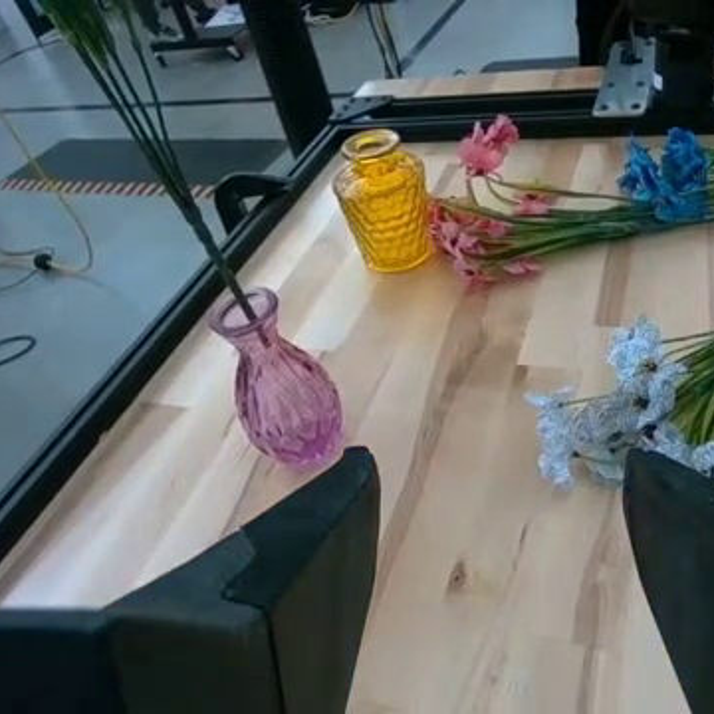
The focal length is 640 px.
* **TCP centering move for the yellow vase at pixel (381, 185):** 60 mm to the left, 16 mm up
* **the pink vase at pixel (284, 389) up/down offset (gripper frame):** 82 mm down
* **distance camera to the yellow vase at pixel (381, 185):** 485 mm
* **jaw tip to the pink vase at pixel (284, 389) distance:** 271 mm
